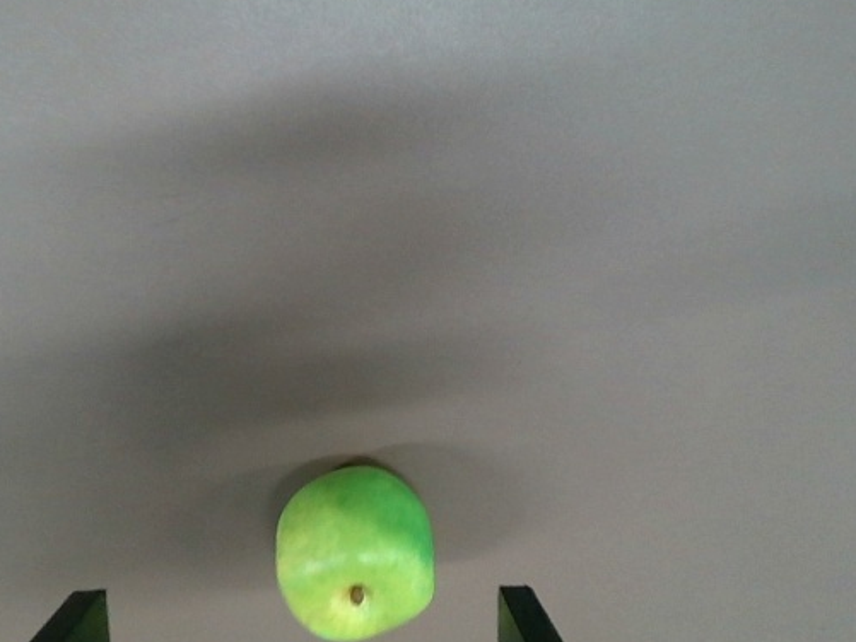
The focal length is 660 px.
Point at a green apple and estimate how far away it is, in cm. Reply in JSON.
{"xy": [352, 536], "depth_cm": 29.7}
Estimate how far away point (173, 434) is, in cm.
34.6
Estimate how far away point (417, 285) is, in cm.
30.5
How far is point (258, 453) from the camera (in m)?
0.349
